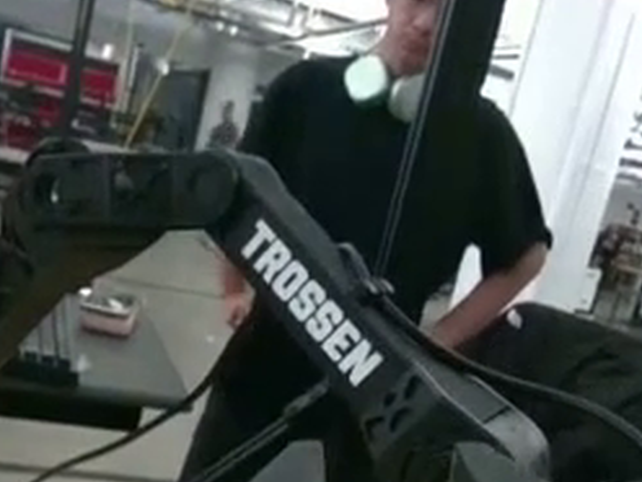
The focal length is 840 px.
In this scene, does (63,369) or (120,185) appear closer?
(120,185)

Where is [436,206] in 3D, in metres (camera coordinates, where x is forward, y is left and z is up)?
(0.618, -0.084, 0.024)

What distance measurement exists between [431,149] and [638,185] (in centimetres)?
472.4

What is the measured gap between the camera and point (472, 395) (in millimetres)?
388

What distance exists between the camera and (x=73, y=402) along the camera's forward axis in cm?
96.0

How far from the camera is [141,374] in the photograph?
1.066 metres

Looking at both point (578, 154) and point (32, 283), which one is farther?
point (578, 154)

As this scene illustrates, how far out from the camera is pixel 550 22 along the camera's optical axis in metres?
3.798

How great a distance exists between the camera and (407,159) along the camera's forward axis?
0.622 metres

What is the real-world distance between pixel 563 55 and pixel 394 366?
3.693 m

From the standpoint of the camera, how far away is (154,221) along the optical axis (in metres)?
0.433

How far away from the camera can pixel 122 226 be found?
0.439 meters

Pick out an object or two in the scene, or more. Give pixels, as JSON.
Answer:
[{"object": "person", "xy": [384, 143]}]

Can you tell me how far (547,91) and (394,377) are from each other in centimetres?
365.0

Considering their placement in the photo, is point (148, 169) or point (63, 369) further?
point (63, 369)

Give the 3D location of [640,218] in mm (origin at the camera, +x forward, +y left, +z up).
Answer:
(4979, -1879, 120)

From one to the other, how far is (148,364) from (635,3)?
11.043 feet

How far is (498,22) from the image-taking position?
0.607 m
